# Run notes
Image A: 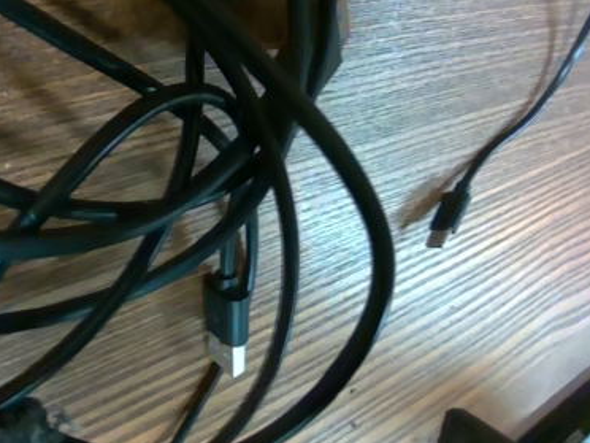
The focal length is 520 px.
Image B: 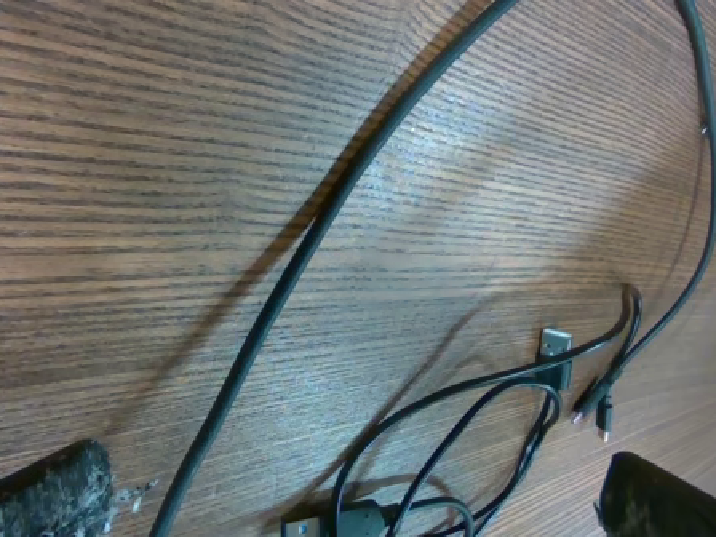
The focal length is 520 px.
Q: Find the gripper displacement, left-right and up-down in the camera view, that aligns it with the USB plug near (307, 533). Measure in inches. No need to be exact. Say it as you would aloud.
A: One inch to the left and three inches down.
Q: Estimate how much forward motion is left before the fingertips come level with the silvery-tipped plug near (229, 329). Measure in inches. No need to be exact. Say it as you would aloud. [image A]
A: Two inches.
